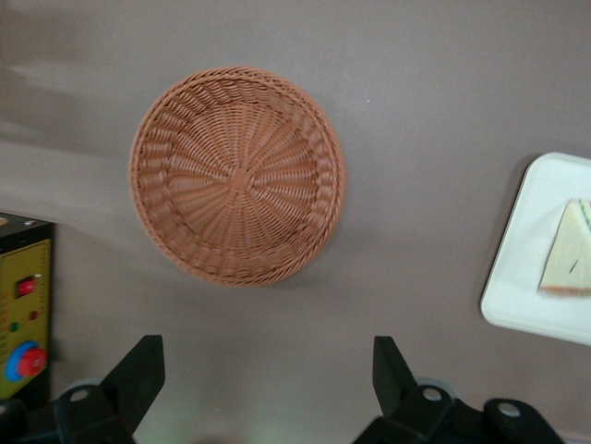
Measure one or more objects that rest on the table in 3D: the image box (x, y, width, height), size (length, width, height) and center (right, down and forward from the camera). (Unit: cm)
brown wicker basket: [130, 67, 215, 219], [28.2, 28.1, 5.7], [-7.9, -5.8, 50.7] cm

